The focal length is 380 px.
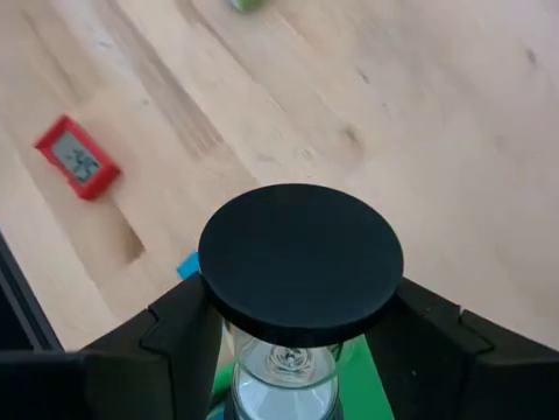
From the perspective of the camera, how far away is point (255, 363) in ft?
0.29

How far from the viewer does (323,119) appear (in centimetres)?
28.4

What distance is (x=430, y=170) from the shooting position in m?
0.27

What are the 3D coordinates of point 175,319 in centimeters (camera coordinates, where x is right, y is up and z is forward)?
(-1.9, -2.0, 6.9)

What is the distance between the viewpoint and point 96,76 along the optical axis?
1.008 ft

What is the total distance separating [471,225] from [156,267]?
0.22 m

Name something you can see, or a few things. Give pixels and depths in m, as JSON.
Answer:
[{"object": "black cap", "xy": [301, 263], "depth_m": 0.082}]

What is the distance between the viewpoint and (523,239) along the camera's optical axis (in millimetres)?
257

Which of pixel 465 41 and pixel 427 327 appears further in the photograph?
pixel 465 41

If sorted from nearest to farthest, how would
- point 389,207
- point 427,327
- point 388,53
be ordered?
point 427,327
point 389,207
point 388,53

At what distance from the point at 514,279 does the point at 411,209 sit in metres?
0.08

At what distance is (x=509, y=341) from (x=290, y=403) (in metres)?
0.06

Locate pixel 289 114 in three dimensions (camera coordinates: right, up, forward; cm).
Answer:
(0.7, 7.2, 28.7)

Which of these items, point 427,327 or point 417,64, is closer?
point 427,327

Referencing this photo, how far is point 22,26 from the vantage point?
32.4 cm

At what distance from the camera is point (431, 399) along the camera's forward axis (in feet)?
0.23

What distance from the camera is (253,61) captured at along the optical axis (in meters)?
0.30
